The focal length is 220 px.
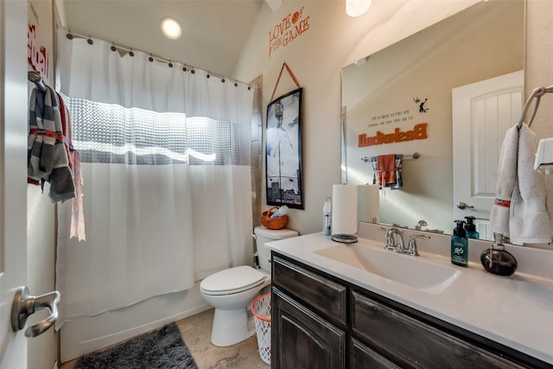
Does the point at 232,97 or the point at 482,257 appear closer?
the point at 482,257

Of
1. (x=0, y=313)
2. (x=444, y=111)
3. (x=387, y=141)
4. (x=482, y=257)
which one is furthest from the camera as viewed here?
(x=387, y=141)

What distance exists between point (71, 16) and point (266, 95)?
5.19 feet

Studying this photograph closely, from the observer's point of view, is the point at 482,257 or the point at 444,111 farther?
the point at 444,111

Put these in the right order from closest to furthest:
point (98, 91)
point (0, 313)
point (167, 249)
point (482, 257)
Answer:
point (0, 313), point (482, 257), point (98, 91), point (167, 249)

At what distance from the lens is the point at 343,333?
2.62 ft

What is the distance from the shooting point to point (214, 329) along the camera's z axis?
159cm

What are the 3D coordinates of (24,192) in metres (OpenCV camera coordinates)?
(-0.59, 0.02, 0.51)

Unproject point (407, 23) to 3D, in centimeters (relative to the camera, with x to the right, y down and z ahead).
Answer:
(66, -81, 110)

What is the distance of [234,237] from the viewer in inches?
80.6

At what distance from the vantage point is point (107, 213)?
1.50 metres

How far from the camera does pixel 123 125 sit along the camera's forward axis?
1.56 meters

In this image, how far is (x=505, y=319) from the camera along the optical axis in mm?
532

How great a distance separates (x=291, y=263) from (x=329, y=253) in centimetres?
20

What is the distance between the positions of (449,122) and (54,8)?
226 centimetres

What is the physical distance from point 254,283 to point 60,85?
5.83 ft

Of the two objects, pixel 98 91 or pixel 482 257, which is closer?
pixel 482 257

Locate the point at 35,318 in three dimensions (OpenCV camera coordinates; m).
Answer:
(-1.03, 0.57, 0.93)

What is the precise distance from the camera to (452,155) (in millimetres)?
973

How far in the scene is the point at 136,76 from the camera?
1.60 m

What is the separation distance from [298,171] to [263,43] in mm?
1283

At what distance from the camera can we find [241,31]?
2158 mm

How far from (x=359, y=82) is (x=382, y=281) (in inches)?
43.4
